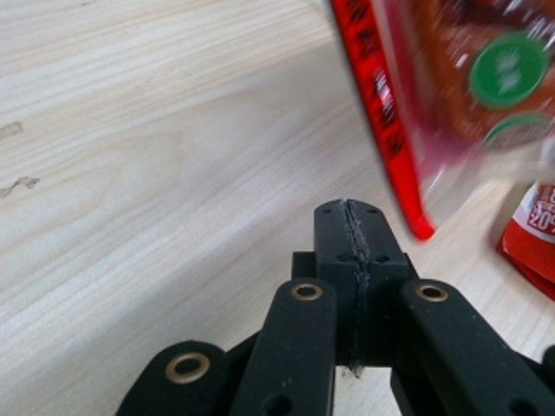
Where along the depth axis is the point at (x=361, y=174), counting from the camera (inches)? 7.2 inches
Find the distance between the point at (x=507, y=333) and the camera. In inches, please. 6.2 inches
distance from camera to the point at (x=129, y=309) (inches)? 5.5 inches
